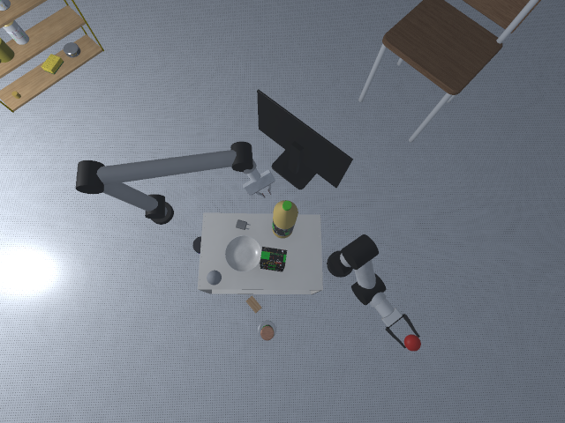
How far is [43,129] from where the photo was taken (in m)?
1.82

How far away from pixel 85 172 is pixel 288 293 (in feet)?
3.30

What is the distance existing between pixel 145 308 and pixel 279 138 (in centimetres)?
104.5

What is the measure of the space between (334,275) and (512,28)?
138.4cm

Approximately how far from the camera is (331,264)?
163.4cm

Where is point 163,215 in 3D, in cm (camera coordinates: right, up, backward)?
(-56.8, -1.9, -157.9)

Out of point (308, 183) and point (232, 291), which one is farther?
point (308, 183)

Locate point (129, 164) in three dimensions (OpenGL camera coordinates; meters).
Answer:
(-0.579, 0.178, -1.247)

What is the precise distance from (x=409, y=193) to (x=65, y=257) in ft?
5.89

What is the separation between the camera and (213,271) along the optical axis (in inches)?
50.13

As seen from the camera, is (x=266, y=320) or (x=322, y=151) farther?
(x=266, y=320)

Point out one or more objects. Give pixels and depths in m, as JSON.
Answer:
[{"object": "monitor", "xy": [301, 147], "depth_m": 1.545}, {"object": "bottle", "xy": [284, 218], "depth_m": 1.137}, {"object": "box", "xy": [273, 259], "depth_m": 1.188}, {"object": "bowl", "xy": [243, 253], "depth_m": 1.345}]

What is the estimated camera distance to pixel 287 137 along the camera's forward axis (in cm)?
158.4

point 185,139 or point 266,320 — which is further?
point 185,139

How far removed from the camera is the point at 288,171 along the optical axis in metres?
1.80

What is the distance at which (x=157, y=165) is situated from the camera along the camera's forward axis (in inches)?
49.89

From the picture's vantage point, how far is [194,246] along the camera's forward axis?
1628mm

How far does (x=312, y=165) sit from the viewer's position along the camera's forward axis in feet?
5.36
